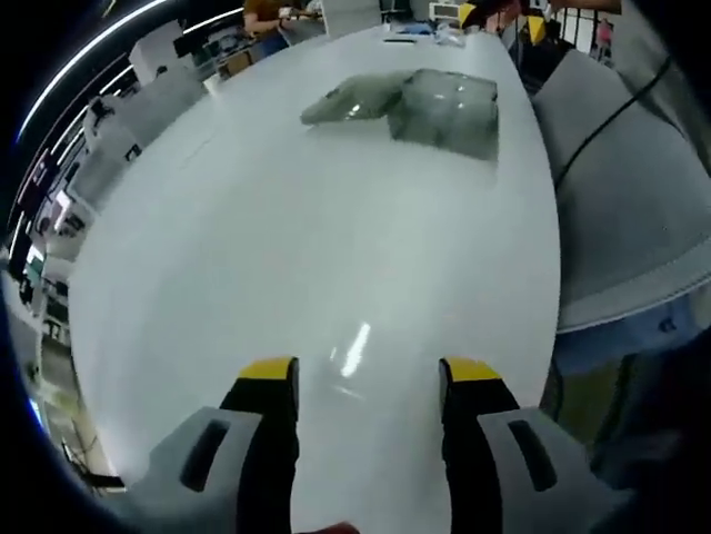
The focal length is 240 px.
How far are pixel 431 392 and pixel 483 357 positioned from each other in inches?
1.62

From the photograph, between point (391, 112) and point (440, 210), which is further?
point (391, 112)

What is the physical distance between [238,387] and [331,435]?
0.272ft

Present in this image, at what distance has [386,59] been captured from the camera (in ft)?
1.433

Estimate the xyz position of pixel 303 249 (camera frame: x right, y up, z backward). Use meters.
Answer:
(-0.051, 0.008, -0.189)

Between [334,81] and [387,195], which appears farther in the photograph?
[334,81]

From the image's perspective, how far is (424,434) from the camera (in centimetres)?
11.5

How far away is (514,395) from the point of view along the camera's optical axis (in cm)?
11.5

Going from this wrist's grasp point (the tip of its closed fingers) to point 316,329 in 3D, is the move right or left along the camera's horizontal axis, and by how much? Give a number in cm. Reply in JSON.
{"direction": "left", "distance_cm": 3.2}

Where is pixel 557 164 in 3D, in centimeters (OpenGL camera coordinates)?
(27.0, 13.4, -23.0)

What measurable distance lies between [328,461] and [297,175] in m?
0.261

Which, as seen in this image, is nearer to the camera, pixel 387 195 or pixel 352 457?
pixel 352 457

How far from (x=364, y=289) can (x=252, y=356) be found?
0.327 ft

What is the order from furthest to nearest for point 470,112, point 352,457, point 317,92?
point 317,92, point 470,112, point 352,457

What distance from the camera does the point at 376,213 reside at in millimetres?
197

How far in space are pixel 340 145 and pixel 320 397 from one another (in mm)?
253

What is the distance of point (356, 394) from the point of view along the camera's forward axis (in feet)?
0.438

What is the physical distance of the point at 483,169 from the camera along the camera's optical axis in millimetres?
209

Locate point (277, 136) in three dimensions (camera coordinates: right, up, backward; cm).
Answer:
(-12.8, 17.7, -29.0)

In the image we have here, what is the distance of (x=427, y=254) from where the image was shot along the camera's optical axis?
0.569ft

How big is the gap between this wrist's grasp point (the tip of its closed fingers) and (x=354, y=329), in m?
0.030

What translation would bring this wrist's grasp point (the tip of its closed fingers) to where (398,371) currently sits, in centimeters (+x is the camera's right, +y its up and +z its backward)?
(2.3, -2.0, -1.3)

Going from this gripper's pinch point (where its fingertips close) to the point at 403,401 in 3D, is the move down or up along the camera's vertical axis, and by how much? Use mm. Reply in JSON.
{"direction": "down", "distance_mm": 38}

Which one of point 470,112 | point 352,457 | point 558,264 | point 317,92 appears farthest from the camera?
point 317,92

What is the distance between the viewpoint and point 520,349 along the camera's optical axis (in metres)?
0.129

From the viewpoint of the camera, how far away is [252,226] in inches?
8.31
